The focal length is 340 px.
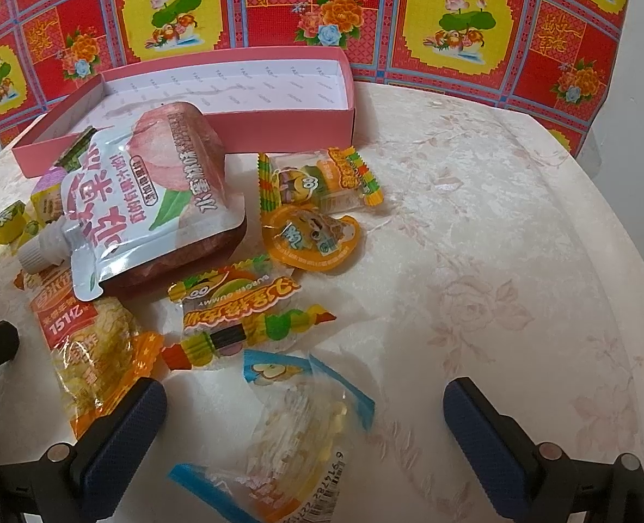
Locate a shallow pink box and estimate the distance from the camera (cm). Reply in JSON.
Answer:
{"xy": [295, 121], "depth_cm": 18.9}

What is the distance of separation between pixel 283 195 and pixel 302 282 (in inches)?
1.58

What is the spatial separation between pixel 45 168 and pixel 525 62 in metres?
0.474

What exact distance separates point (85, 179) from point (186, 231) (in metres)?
0.056

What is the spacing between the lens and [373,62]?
303 millimetres

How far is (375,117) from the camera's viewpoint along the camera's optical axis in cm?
25.2

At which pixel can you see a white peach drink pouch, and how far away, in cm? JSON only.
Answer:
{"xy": [142, 197], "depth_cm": 10.8}

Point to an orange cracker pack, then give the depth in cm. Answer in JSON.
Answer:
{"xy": [93, 350], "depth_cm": 9.5}

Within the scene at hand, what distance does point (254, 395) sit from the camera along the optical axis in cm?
10.8

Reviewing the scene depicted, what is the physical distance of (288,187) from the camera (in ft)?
0.492

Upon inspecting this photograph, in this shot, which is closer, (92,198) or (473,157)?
(92,198)

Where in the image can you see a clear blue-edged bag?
(295, 442)

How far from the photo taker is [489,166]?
0.212 m

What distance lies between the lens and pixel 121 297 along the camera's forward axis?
0.119 metres

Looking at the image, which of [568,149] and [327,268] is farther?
[568,149]

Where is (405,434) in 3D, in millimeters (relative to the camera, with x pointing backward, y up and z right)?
(-102, -59, 30)

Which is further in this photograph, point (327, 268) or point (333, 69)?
point (333, 69)

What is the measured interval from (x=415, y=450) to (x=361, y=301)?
6.3cm

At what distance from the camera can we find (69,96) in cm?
24.4

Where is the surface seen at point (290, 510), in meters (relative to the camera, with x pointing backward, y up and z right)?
(-0.065, -0.061, -0.007)

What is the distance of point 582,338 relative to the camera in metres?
0.123
